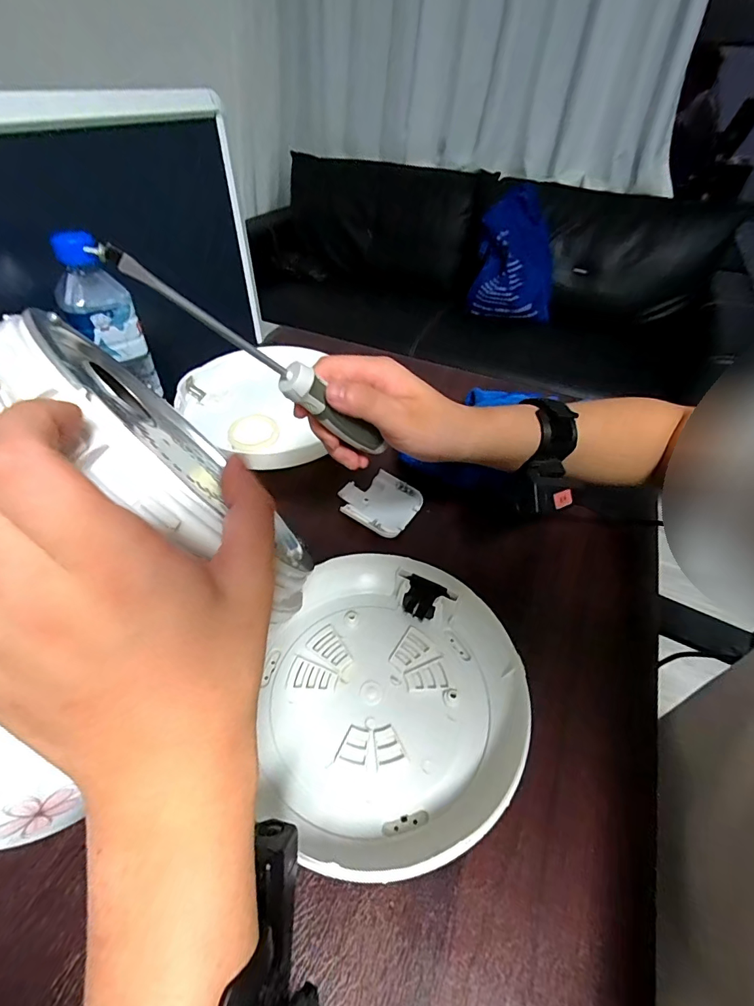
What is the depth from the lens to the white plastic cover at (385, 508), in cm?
45.3
